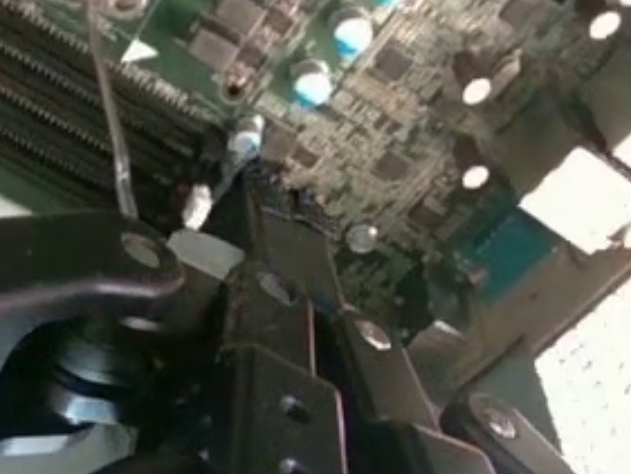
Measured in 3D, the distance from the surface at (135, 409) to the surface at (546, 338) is 0.124 m.
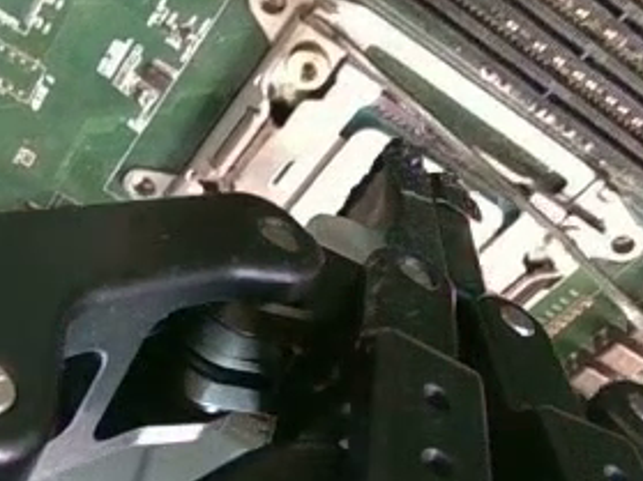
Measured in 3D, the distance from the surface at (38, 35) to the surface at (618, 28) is 0.116 m.
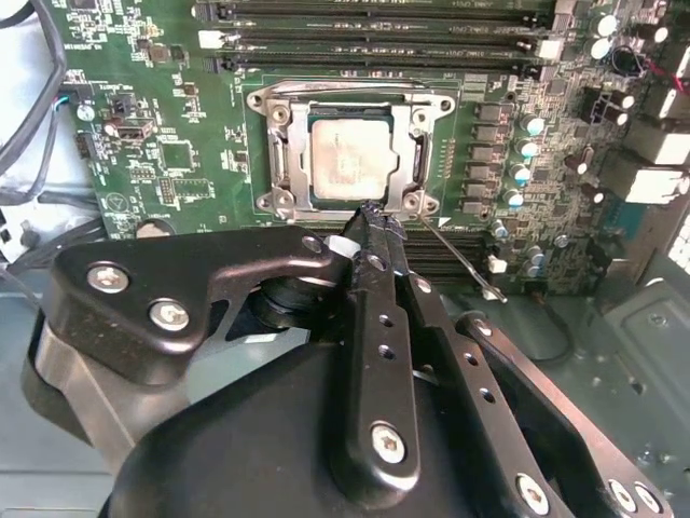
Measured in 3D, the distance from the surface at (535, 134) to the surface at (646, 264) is 0.096 m.
